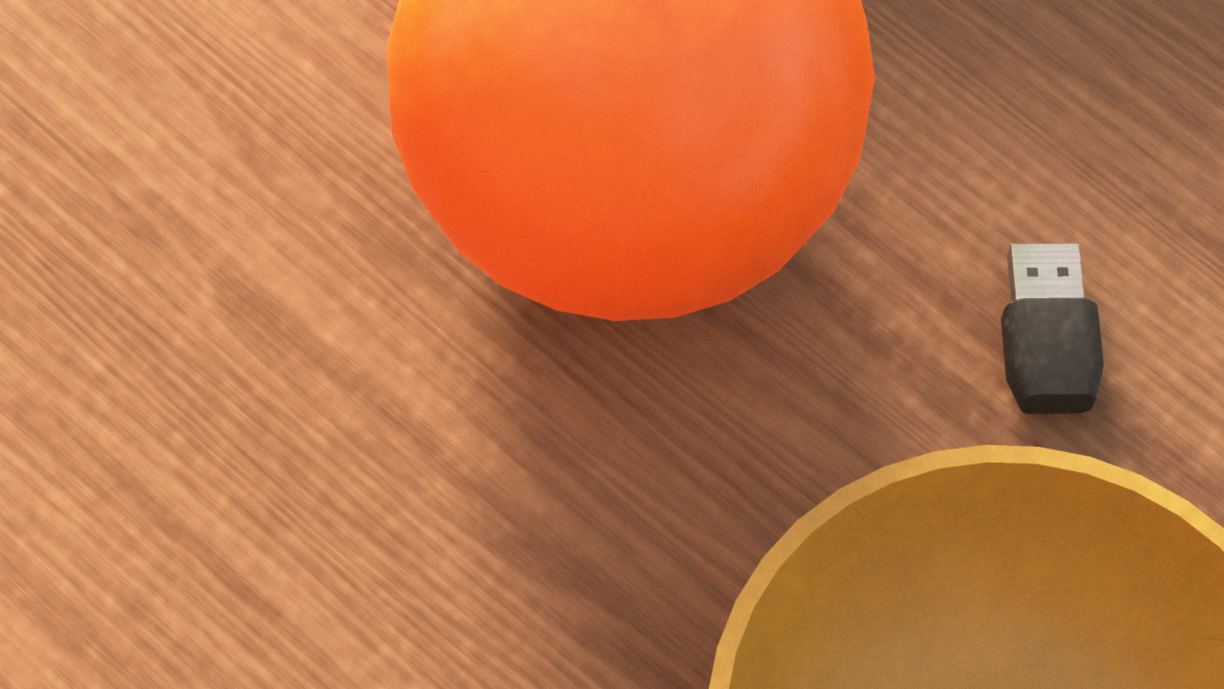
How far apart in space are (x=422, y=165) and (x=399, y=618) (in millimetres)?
75

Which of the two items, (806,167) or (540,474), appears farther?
(540,474)

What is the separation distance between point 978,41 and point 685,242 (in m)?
0.102

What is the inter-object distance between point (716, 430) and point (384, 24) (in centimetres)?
9.9

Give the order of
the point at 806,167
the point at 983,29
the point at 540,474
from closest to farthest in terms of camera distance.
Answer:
the point at 806,167 → the point at 540,474 → the point at 983,29

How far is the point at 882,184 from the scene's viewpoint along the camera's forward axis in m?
0.537

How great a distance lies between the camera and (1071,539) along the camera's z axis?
49.1cm

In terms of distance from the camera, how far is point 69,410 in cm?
51.3

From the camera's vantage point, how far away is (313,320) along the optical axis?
1.713 ft

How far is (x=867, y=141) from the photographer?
1.776 ft

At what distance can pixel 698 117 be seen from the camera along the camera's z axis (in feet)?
1.526

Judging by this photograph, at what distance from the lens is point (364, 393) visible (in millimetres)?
516

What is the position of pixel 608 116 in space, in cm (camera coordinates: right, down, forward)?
(0.0, -3.5, 46.4)

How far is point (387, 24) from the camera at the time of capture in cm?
54.9

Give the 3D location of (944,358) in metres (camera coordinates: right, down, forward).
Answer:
(0.058, 0.002, 0.523)

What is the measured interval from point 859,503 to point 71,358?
13.9 cm

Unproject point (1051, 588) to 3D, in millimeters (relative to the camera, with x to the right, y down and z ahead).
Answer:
(72, 40, 494)

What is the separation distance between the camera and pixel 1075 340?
514mm

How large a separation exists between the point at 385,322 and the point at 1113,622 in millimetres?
134

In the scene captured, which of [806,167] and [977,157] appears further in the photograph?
[977,157]

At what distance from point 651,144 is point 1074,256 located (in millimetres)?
96

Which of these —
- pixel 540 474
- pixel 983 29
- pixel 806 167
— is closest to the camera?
pixel 806 167
